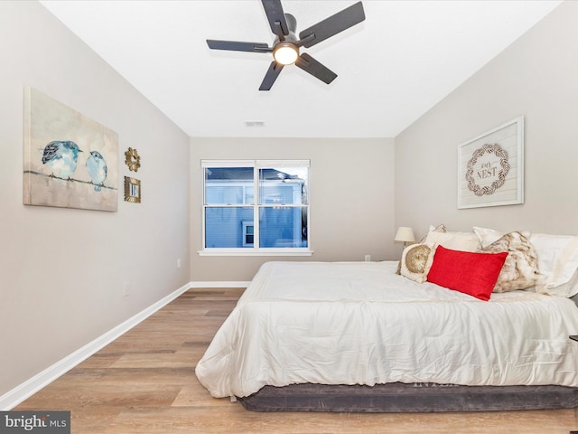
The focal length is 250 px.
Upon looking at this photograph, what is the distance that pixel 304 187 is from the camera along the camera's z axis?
4.50m

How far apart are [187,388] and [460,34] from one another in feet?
10.9

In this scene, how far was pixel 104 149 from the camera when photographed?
2311 millimetres

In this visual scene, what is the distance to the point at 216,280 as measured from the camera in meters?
4.39

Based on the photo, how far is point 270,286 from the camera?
6.45 ft

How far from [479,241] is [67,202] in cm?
324

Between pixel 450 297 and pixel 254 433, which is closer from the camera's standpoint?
pixel 254 433

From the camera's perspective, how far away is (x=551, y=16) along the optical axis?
69.7 inches

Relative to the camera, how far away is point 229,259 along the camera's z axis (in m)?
4.40

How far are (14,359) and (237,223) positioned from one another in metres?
3.16

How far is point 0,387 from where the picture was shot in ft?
4.93

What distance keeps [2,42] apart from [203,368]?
2.32 m

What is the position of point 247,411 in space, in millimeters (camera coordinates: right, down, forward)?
(-254, 1178, 1539)

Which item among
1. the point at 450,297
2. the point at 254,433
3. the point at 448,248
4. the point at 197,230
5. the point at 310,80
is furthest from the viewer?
the point at 197,230

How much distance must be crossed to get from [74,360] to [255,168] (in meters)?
3.31

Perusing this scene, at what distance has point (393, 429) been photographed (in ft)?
4.66

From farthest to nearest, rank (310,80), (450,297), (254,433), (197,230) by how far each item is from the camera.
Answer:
(197,230) → (310,80) → (450,297) → (254,433)

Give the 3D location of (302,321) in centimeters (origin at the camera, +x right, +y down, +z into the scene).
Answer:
(8, 61, 150)

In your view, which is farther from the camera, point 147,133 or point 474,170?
point 147,133

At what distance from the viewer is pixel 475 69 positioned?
2414 millimetres

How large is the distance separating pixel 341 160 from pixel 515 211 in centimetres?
268

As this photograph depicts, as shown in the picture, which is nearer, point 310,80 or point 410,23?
point 410,23

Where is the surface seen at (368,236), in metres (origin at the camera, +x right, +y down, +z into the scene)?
(1.38, 0.34, 4.40)
